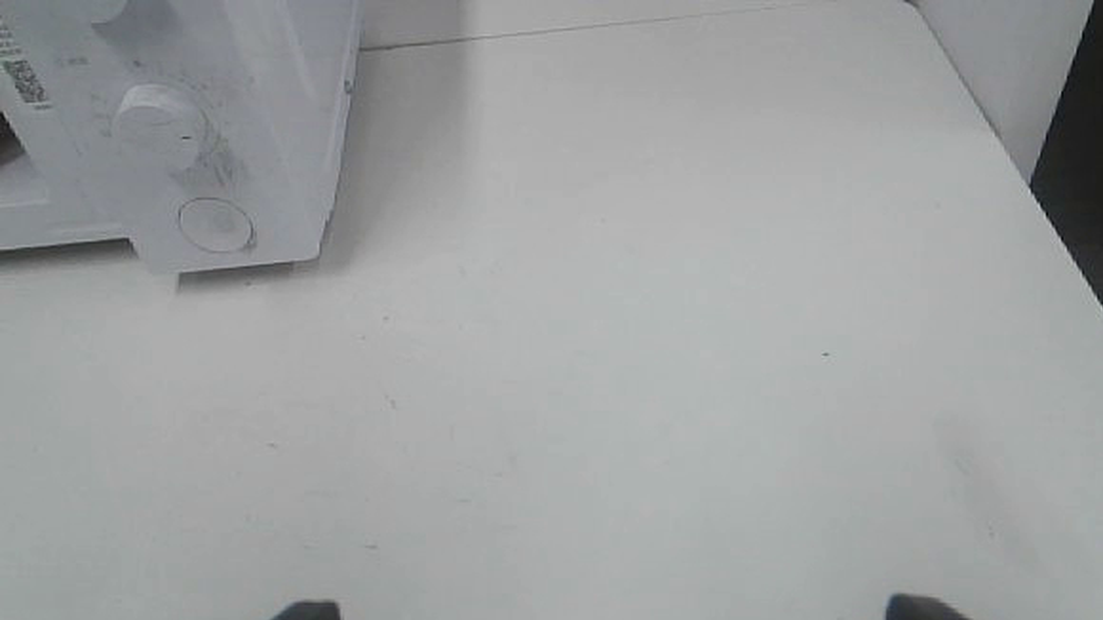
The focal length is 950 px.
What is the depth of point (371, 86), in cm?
65.8
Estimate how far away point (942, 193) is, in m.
0.56
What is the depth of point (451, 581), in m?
0.41
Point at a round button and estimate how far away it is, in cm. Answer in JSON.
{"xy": [217, 227], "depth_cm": 49.5}
